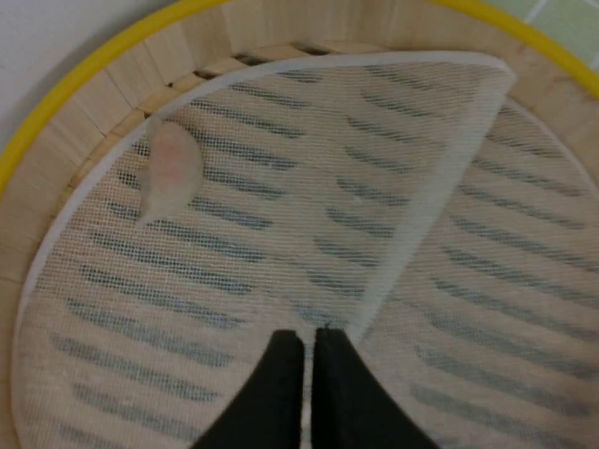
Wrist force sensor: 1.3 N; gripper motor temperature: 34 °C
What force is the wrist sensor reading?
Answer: 1.3 N
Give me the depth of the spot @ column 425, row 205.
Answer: The depth is 23.3 centimeters.
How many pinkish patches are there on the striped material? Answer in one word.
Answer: One
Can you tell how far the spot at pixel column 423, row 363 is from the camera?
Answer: Maybe 21.3 centimeters.
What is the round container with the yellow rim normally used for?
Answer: It is used for holding or storing things.
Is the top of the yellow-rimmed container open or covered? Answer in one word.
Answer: Open
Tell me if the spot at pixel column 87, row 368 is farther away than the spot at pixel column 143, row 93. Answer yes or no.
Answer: No
